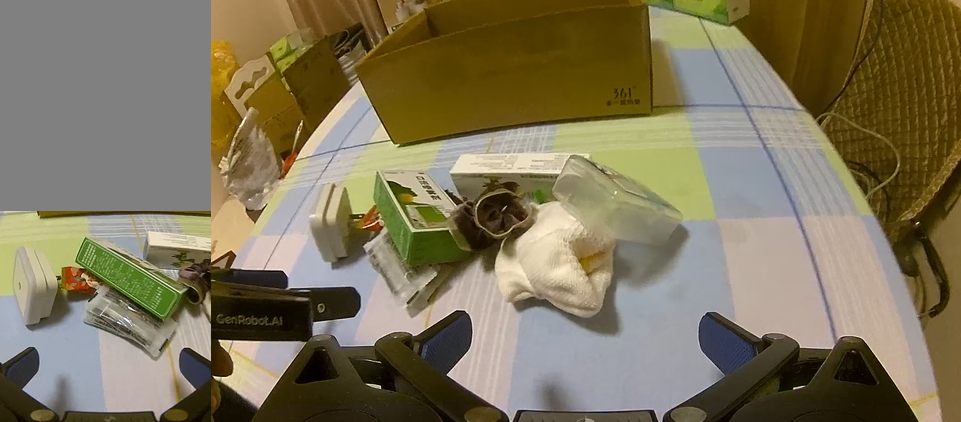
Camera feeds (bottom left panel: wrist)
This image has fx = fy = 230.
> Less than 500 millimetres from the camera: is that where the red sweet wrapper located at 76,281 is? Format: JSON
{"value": true}
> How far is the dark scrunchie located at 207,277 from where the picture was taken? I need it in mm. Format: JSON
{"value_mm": 222}
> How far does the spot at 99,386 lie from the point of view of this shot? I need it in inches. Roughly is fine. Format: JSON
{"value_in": 8}
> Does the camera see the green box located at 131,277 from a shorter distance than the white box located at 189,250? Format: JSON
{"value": true}
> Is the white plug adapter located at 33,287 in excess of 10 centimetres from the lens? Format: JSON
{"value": true}
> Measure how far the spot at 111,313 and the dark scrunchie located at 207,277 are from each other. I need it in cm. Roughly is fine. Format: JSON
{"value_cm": 11}
